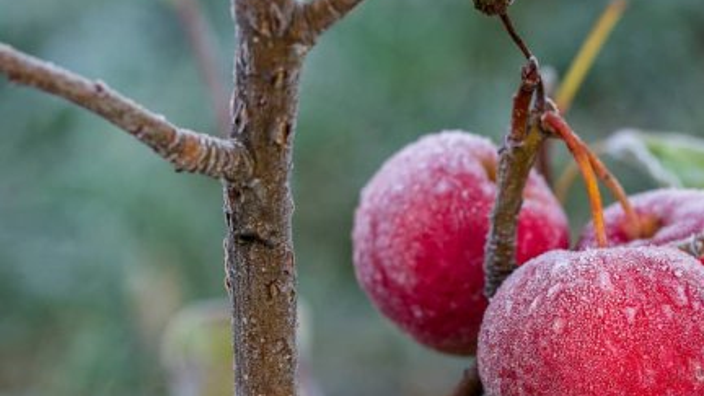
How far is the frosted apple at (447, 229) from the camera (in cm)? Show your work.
Endpoints: (536, 172), (398, 328)
Actual size: about 3.1 cm
Apparent size = sqrt((536 - 398)^2 + (328 - 172)^2) = 208 px
Focal length: about 2340 px
Distance = focal length * actual size / apparent size = 2340 * 3.1 / 208 = 34.9 cm
